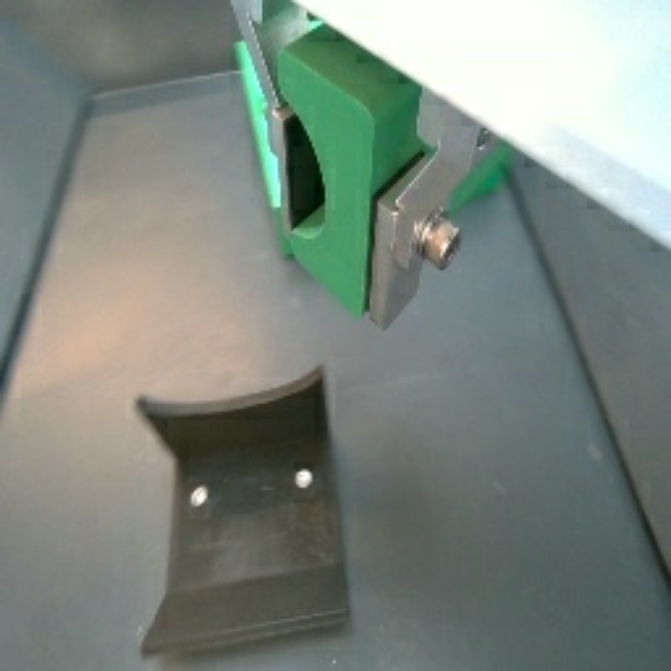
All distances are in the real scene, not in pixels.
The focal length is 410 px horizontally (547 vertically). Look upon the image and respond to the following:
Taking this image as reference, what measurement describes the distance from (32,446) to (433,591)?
32.2 centimetres

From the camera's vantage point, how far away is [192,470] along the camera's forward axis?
12.04 inches

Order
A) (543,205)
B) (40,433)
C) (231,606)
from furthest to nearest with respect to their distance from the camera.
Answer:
(543,205) > (40,433) > (231,606)

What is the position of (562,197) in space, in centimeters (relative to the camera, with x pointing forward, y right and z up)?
(37.0, 21.4, 9.4)

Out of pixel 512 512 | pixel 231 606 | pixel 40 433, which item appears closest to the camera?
pixel 231 606

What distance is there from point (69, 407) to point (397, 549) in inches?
11.08

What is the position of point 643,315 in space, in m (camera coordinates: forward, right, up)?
(0.298, 0.232, 0.011)

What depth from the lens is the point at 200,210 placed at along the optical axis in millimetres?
438

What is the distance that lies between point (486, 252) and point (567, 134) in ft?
1.136

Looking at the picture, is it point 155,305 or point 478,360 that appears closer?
point 478,360

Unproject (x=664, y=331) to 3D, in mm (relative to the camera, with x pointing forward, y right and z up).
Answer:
(285, 237, 2)

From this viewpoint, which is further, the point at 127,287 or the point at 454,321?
the point at 127,287

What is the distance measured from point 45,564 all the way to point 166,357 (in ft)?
0.466

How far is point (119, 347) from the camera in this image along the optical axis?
36.7 cm

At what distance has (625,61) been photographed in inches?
2.19

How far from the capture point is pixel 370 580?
272mm

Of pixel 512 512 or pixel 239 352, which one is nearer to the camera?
pixel 512 512

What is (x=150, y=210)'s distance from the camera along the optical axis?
0.443 meters

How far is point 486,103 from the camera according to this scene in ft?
0.227

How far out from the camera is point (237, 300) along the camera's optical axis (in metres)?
0.382

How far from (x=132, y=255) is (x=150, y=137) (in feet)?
0.491

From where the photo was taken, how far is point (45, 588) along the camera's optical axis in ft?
0.928

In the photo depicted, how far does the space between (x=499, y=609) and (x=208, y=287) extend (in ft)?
1.013
